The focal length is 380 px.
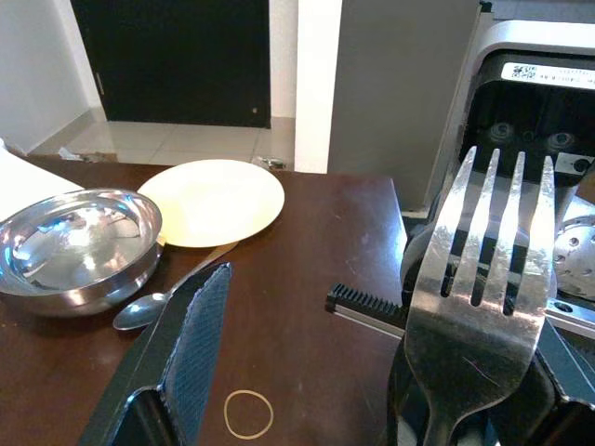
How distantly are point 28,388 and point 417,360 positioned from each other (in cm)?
36.0

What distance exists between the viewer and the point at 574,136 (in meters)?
0.119

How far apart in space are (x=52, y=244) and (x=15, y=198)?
12.0 cm

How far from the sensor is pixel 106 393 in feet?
0.223

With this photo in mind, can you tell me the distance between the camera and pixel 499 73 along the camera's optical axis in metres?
0.116

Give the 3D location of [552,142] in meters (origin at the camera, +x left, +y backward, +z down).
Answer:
(-0.089, -0.133, -0.028)

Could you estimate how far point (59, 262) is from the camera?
38.3cm

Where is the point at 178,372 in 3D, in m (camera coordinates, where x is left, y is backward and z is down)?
(0.023, -0.072, 0.029)

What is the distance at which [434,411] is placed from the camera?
8.3 cm

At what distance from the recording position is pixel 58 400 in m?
0.307

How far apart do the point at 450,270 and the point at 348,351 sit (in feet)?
0.942

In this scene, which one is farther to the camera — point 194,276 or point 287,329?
point 287,329

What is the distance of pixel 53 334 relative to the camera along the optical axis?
357 millimetres

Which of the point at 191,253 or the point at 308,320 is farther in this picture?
the point at 191,253

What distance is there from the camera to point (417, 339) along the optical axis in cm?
8.1

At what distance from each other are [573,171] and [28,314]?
44.9 centimetres

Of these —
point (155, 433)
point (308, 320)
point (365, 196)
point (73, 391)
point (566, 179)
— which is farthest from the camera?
point (365, 196)

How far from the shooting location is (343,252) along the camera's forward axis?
0.469 m

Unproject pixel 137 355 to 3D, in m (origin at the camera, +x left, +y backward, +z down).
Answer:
(0.031, -0.072, 0.025)

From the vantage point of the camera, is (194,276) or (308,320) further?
(308,320)

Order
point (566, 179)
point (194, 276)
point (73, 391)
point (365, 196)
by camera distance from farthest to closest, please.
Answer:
point (365, 196) → point (73, 391) → point (566, 179) → point (194, 276)

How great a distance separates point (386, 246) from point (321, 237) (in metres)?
0.084

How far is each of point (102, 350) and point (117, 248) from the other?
0.366 feet
